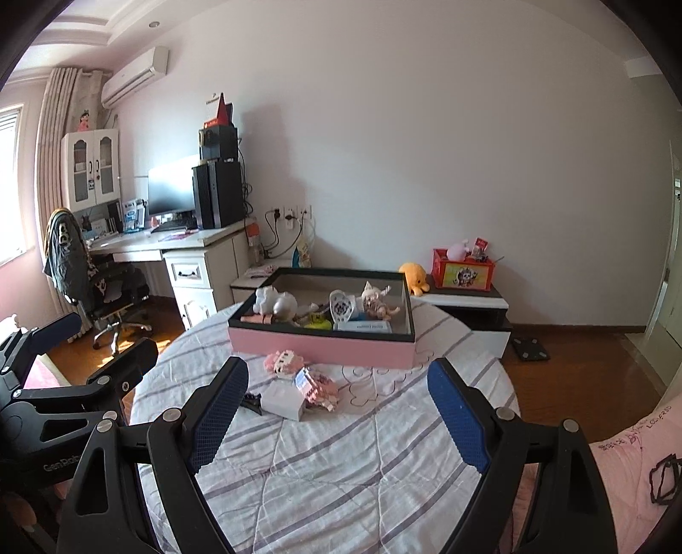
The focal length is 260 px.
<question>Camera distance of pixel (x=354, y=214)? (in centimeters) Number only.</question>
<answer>146.2</answer>
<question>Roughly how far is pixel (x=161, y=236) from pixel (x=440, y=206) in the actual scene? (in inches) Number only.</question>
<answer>65.2</answer>
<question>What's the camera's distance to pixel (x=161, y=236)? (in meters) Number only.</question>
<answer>1.310</answer>
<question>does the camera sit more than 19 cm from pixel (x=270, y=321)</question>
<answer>Yes.</answer>
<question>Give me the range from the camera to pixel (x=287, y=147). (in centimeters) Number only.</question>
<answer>136.1</answer>
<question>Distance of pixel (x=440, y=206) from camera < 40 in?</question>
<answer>No.</answer>
